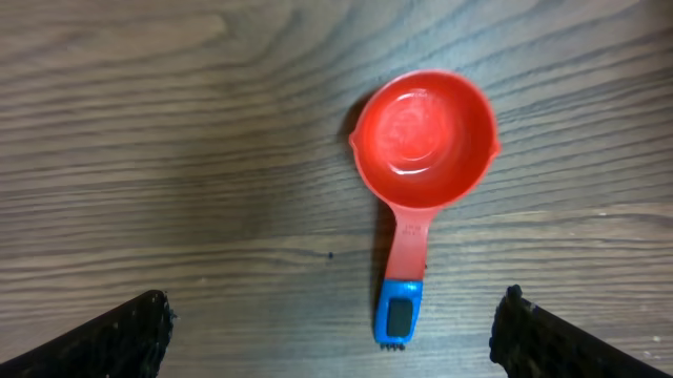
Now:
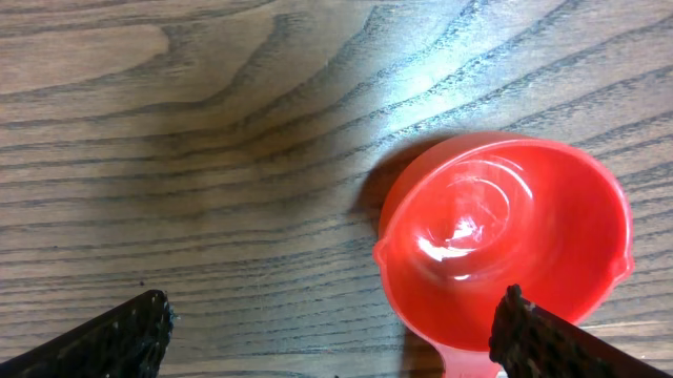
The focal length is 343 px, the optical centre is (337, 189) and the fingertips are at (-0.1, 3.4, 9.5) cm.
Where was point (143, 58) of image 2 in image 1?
[211, 36]
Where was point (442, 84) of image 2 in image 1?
[395, 51]
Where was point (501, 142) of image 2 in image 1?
[414, 73]
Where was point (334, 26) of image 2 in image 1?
[330, 14]
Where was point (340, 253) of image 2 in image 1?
[333, 162]
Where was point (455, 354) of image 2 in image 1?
[404, 211]
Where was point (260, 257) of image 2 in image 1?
[279, 165]
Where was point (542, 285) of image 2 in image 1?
[453, 169]
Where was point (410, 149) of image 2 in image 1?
[374, 90]
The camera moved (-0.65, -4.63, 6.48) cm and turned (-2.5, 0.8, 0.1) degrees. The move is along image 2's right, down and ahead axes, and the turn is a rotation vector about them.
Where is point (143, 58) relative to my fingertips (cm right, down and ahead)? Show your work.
In image 1: (211, 36)
Lens distortion: small
Corrected for the turn = (211, 36) rotated by (2.5, -0.8, -0.1) degrees = (203, 17)
Shift in x = 203 − 143 = 60 px
Pixels from centre = 203 − 337 = -134 px
Depth = (focal length × move right − pixels from centre × move ahead) / shift = (343 × (-0.65) − (-134) × 6.48) / 60 = (-222.95 − (-868.32)) / 60 = 645.37 / 60 = 10.8 cm
Right of the camera = (x − centre x) × depth / focal length = (143 − 337) × 10.8 / 343 = -6.1 cm
Down from the camera = (y − centre y) × depth / focal length = (58 − 189) × 10.8 / 343 = -4.1 cm
Offset = (right, down, depth) − fingertips = (-6.1, -4.1, 10.8) − (-0.1, 3.4, 9.5) = (-6.0, -7.5, 1.3) cm
If I closed now, would that point be between the fingertips? no
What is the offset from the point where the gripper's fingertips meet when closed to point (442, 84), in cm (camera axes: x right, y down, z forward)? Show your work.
In image 1: (395, 51)
Lens distortion: small
Corrected for the turn = (395, 51) rotated by (2.5, -0.8, -0.1) degrees = (391, 34)
Shift in x = 391 − 442 = -51 px
Pixels from centre = 391 − 337 = 54 px
Depth = (focal length × move right − pixels from centre × move ahead) / shift = (343 × (-0.65) − 54 × 6.48) / (-51) = (-222.95 − 349.92) / (-51) = -572.87 / (-51) = 11.2 cm
Right of the camera = (x − centre x) × depth / focal length = (442 − 337) × 11.2 / 343 = 3.4 cm
Down from the camera = (y − centre y) × depth / focal length = (84 − 189) × 11.2 / 343 = -3.4 cm
Offset = (right, down, depth) − fingertips = (3.4, -3.4, 11.2) − (-0.1, 3.4, 9.5) = (3.5, -6.8, 1.7) cm
If I closed now, would that point be between the fingertips? no
